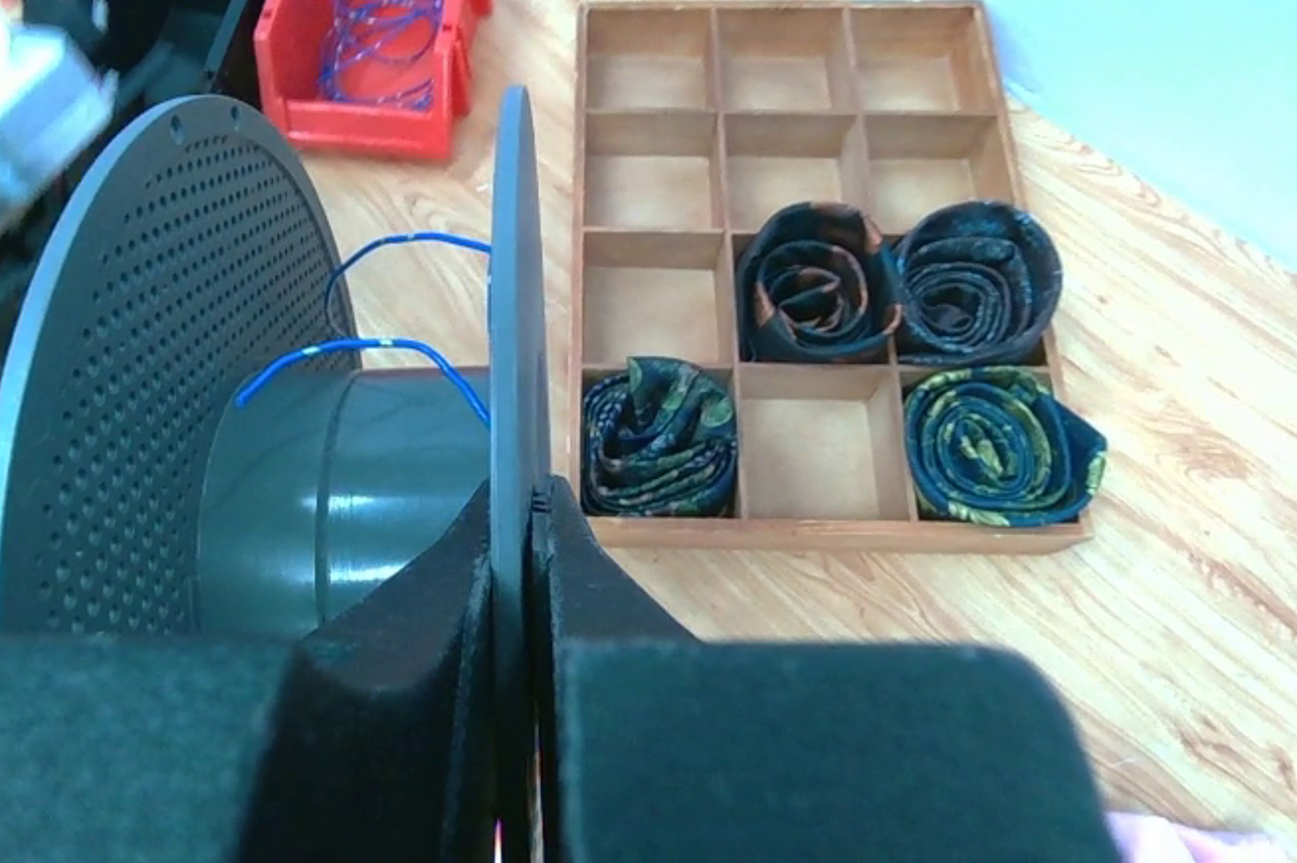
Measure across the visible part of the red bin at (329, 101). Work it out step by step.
Real span ≈ 13.2 cm
Edge pixels: (256, 37), (474, 37)
Apparent span = 474 - 256 = 218 px
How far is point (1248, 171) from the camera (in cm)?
49.8
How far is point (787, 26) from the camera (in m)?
0.560
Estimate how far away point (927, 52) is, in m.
0.577
